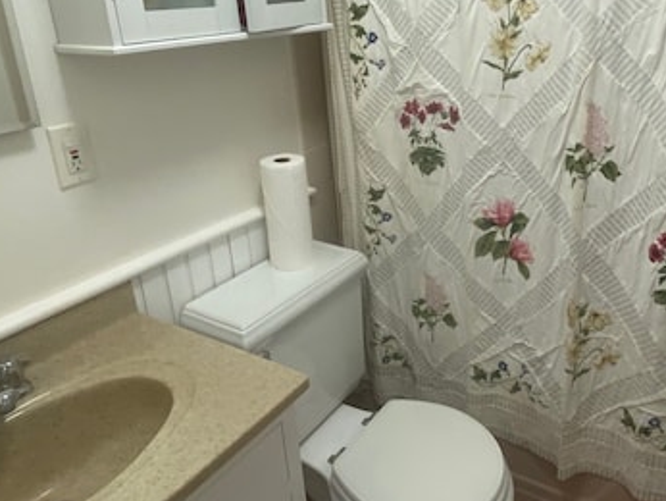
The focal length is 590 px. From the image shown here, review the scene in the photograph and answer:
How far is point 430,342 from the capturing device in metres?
1.64

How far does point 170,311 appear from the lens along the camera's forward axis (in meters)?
1.42

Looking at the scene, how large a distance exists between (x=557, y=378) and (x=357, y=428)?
520 mm

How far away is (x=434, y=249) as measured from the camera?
1.50 meters

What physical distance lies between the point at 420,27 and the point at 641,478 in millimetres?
1197

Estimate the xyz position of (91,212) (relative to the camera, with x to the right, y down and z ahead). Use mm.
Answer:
(-454, -82, 1235)

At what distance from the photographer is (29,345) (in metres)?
1.21

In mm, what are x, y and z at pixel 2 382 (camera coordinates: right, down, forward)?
(-538, 209, 1135)

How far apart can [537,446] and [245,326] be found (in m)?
0.85

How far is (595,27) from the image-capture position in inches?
40.9

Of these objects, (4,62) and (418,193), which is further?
(418,193)

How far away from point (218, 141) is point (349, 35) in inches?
16.0

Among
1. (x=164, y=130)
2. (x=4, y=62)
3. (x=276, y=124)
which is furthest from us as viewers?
(x=276, y=124)

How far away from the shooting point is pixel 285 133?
5.16ft

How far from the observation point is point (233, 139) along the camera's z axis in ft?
4.75

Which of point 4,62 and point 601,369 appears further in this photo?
point 601,369

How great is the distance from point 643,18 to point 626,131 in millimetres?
224

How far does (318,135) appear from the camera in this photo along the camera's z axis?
5.43 feet

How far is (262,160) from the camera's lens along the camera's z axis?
4.80ft

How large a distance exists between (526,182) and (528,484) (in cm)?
94

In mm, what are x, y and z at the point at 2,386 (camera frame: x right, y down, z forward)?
(-538, 216, 1136)

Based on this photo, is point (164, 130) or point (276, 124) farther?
point (276, 124)

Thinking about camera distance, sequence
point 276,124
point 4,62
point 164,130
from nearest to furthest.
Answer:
point 4,62, point 164,130, point 276,124
